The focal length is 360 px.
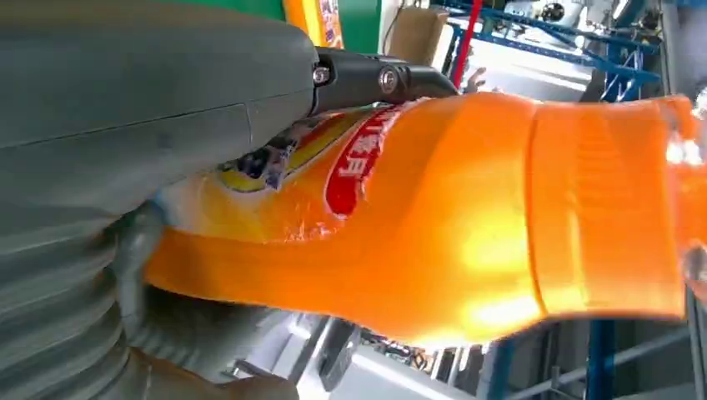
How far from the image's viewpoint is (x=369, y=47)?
0.85m
